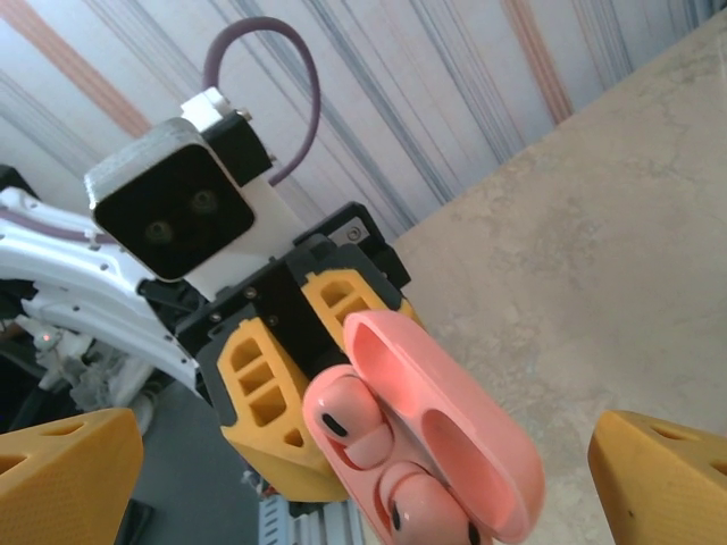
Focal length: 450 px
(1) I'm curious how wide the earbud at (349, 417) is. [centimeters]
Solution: 1.4 cm.
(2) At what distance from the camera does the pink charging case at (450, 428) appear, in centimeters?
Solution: 9.6 cm.
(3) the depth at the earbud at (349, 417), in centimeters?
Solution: 10.5 cm.
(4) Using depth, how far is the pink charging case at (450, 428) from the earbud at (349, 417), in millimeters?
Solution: 24 mm.
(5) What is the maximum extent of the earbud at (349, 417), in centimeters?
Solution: 2.1 cm.
